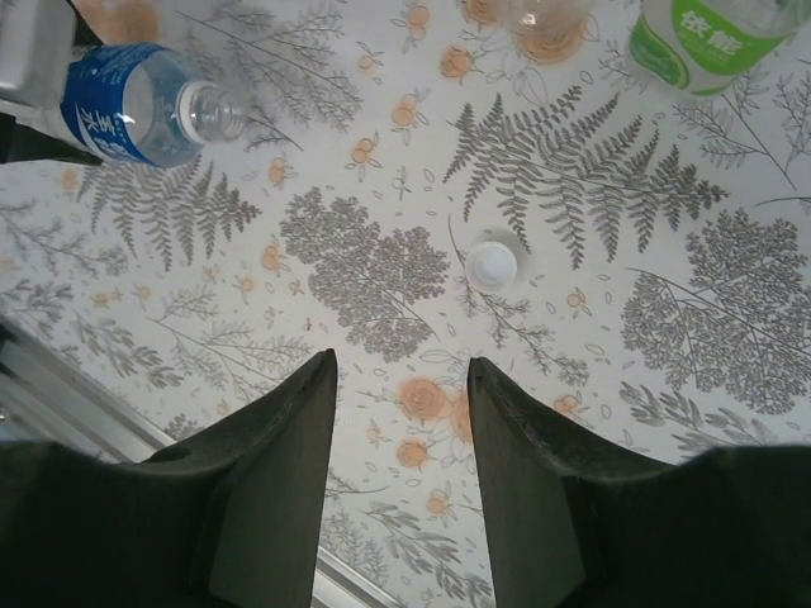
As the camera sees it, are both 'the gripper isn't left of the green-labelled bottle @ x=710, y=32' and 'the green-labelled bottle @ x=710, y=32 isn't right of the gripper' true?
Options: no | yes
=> no
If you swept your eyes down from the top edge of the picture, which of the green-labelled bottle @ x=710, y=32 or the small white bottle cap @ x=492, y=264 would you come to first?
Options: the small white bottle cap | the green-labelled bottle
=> the green-labelled bottle
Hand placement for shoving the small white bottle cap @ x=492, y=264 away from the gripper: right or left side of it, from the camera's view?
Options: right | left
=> left
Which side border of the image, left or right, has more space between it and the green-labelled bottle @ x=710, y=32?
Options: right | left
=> left
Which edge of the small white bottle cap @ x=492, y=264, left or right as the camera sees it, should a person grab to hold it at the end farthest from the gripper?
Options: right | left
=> right
